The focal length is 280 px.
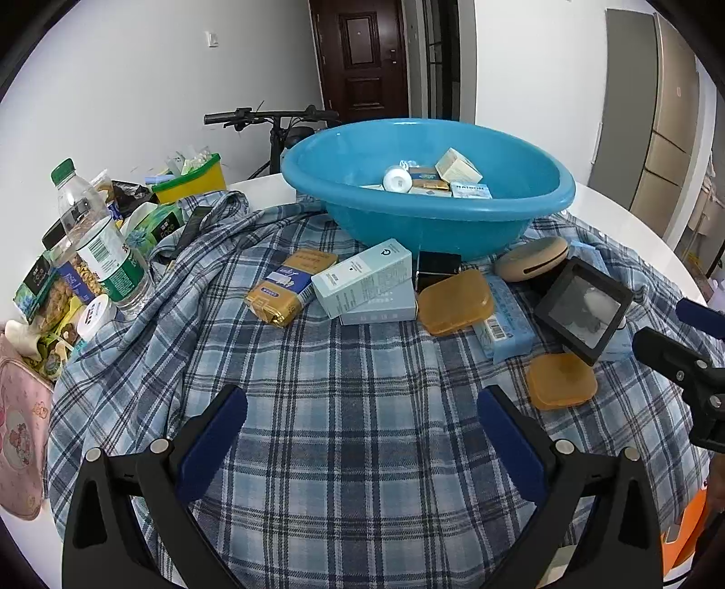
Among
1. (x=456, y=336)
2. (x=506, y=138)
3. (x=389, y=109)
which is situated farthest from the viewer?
(x=389, y=109)

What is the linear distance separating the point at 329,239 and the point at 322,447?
240mm

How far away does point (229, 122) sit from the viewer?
0.608 meters

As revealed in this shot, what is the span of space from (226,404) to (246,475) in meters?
0.114

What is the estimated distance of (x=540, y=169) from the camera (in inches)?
10.85

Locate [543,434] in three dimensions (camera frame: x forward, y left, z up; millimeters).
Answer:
(69, -58, -41)

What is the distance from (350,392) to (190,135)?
1121 mm

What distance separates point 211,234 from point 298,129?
3.608 ft

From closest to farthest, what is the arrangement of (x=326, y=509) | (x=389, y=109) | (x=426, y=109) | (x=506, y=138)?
(x=326, y=509), (x=506, y=138), (x=426, y=109), (x=389, y=109)

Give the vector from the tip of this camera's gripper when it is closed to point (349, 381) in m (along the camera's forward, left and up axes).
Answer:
(0.074, 0.009, -0.022)

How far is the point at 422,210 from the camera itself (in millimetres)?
178

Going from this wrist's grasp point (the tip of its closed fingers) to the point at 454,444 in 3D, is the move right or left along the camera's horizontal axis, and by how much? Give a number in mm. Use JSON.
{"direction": "right", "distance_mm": 63}

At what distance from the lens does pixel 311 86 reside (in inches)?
101.57

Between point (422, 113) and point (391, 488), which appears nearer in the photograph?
point (391, 488)

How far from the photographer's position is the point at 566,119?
1.059 meters

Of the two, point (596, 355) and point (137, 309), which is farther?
point (137, 309)

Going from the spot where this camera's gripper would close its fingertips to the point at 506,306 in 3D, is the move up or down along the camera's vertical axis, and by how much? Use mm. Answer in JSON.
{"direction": "up", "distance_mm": 34}

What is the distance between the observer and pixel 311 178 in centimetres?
22.1

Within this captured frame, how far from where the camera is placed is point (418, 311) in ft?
0.739

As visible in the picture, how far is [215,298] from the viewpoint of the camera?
0.888 ft

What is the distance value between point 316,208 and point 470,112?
1.523 meters

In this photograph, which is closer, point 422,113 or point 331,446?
point 331,446

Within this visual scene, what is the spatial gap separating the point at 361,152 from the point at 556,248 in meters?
0.313

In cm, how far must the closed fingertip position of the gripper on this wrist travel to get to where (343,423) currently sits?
7.2

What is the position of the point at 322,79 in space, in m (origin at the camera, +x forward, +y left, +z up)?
(2.939, 0.552, 3.195)

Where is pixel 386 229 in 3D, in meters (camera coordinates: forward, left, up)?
(0.240, -0.022, 0.068)

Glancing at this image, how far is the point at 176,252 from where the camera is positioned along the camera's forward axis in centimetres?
30.9
